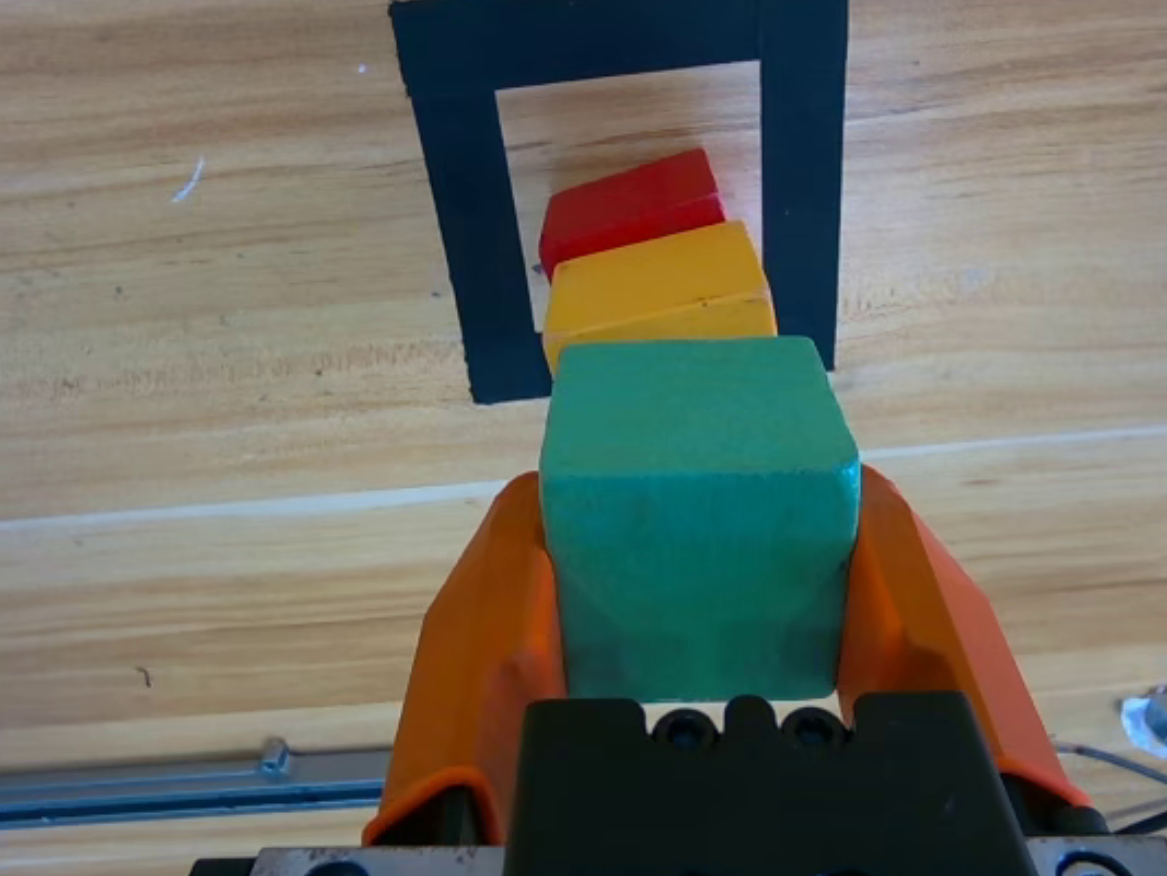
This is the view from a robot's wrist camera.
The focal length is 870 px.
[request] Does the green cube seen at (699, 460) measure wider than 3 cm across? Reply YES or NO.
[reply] YES.
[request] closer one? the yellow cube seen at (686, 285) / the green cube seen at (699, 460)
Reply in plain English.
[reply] The nearer one is the green cube.
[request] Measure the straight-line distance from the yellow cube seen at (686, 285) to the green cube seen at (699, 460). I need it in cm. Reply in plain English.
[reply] 5.4 cm
